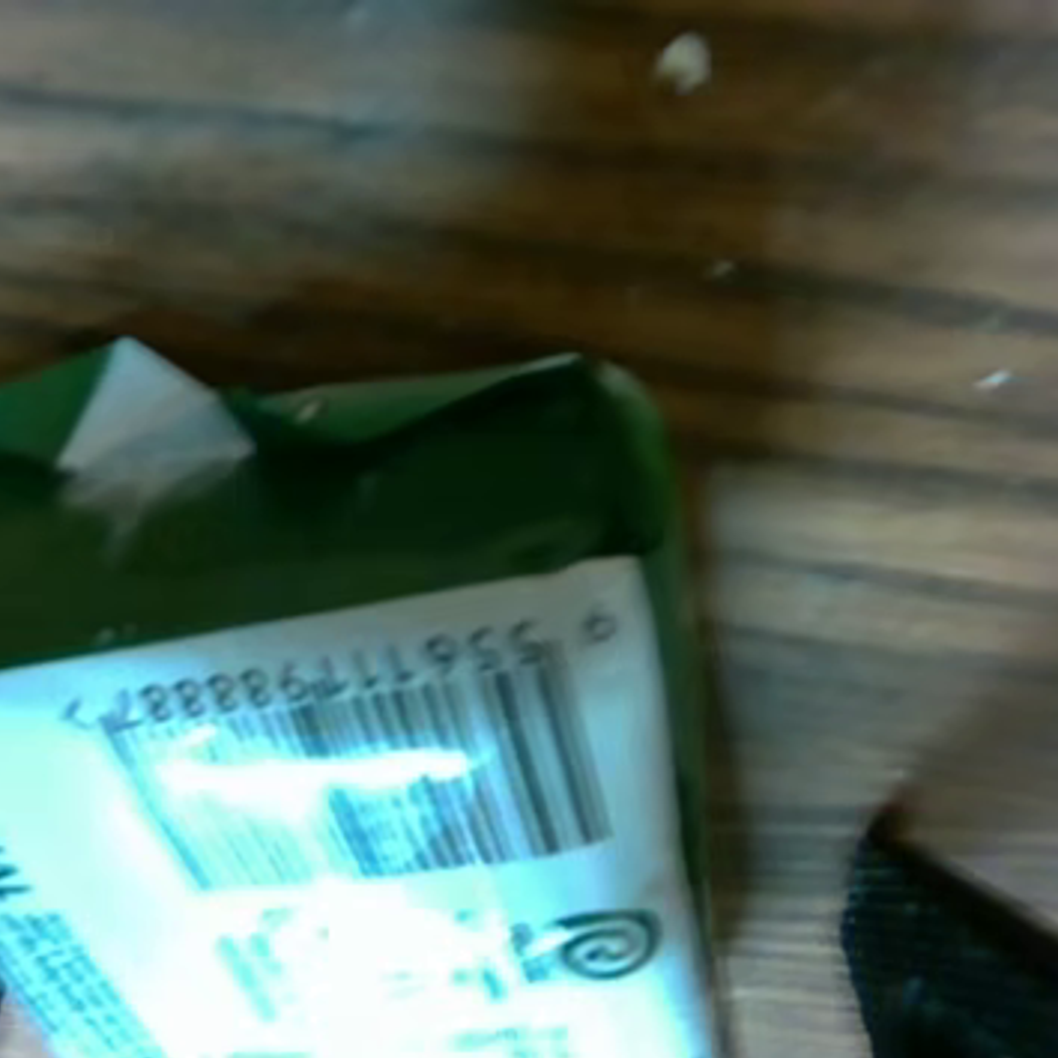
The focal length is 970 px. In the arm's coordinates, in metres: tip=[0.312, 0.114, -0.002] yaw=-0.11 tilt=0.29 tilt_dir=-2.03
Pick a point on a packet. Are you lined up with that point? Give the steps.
Packet: at (228, 667)
Going straight down, the gripper lands at: (422, 818)
Offset right in the image: about -0.007 m
Offset up in the image: about 0.048 m
Image right, in the arm's axes = (cos(yaw), sin(yaw)) = (cos(-0.11), sin(-0.11)) = (0.994, -0.110)
Image up, in the arm's axes = (-sin(yaw), cos(yaw)) = (0.110, 0.994)
Move = offset right * image right + offset up * image up = -0.007 * (0.994, -0.110) + 0.048 * (0.110, 0.994) = (-0.002, 0.048) m
Goal = tip + move = (0.312, 0.114) + (-0.002, 0.048) = (0.310, 0.162) m
Distance to move = sqrt((-0.002)^2 + 0.048^2) = 0.048 m
Lined up (within 0.02 m)? 0.048 >= 0.02, so no
